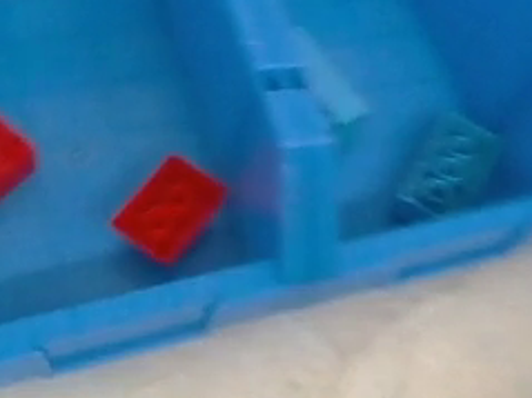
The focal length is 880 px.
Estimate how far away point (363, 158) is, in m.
0.472
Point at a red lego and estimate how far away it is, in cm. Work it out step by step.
Position in the image: (176, 203)
Endpoints: (138, 248), (202, 171)
Size in the image = √((202 − 138)² + (248 − 171)²) = 100 px
Actual size ≈ 4.7 cm
Distance from the camera = focal length × actual size ÷ size in the image = 880 × 4.7 ÷ 100 = 41.4 cm
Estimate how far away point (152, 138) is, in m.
0.451
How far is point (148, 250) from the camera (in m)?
0.393
